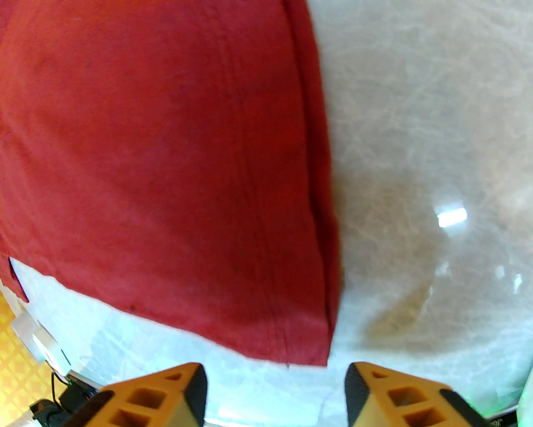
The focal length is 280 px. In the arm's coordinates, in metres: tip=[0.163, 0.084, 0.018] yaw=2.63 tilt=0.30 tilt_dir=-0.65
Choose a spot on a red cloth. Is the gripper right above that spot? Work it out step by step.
Red cloth: at (165, 149)
Going straight down, the gripper lands at: (284, 338)
Error right in the image ≈ -0.040 m
Error up in the image ≈ 0.071 m
Image right, in the arm's axes = (cos(yaw), sin(yaw)) = (cos(2.63), sin(2.63)) = (-0.872, 0.490)
Image up, in the arm's axes = (-sin(yaw), cos(yaw)) = (-0.490, -0.872)
Move = error right × image right + error up × image up = -0.040 × (-0.872, 0.490) + 0.071 × (-0.490, -0.872) = (0.000, -0.082) m
Goal = tip + move = (0.163, 0.084) + (0.000, -0.082) = (0.163, 0.002) m
Length of the move = √(0.000² + (-0.082)²) = 0.082 m
Lined up (within 0.02 m)? 0.082 ≥ 0.02, so no
